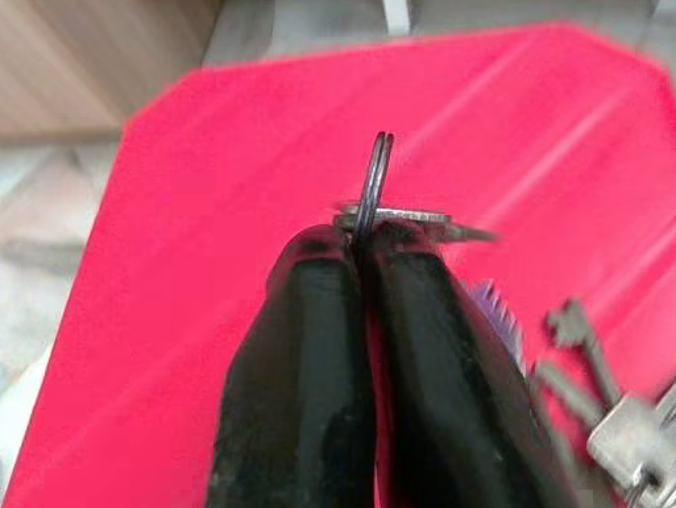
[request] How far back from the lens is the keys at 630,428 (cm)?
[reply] 14.7cm.
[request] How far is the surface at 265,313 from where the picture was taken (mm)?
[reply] 70mm.
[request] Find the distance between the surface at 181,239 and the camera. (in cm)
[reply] 21.9cm.
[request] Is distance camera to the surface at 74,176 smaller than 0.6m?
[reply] No.
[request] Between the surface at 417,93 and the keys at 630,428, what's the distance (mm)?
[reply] 145mm.
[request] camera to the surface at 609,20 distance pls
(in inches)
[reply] 31.1in.
